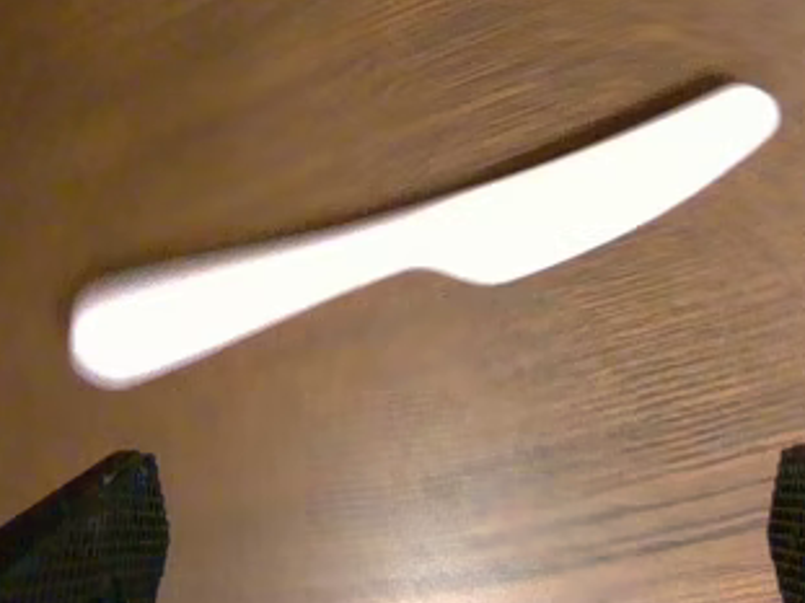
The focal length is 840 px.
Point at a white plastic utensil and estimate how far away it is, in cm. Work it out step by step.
Position in the image: (169, 311)
Opposite edges: (72, 352), (768, 138)
Size in pixels = sqrt((768 - 72)^2 + (352 - 138)^2) = 728 px
True size: about 17.7 cm
Distance = focal length * true size / size in pixels = 840 * 17.7 / 728 = 20.4 cm
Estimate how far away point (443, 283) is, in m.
0.20
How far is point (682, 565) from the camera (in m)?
0.20
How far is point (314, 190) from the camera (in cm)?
19.7
